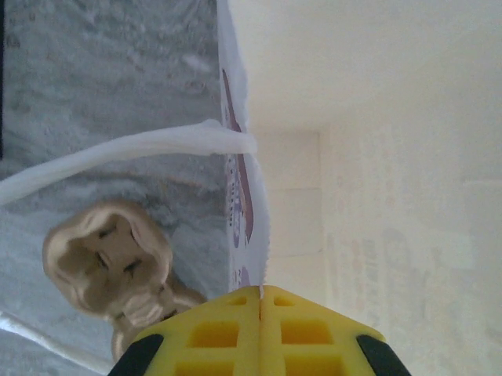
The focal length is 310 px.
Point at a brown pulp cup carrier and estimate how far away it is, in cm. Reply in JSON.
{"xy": [108, 256], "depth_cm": 33.1}
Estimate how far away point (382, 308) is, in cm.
26.0
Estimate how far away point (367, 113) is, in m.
0.274
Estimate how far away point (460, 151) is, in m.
0.189
